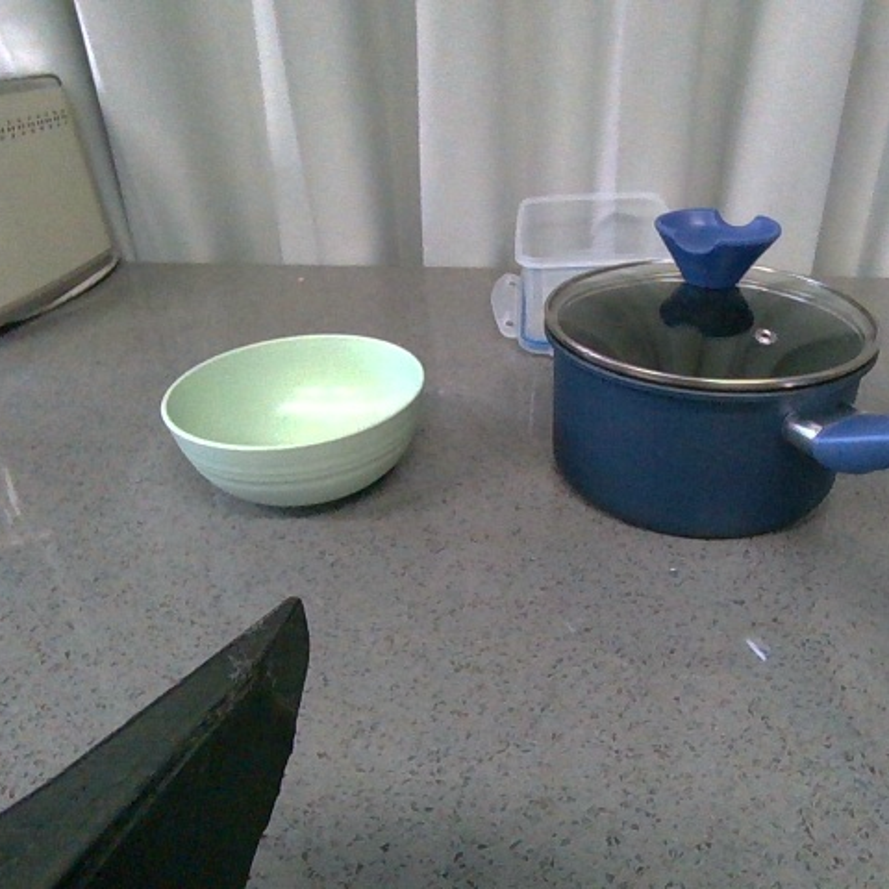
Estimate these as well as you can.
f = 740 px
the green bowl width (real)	12.2 cm
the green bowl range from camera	43.8 cm
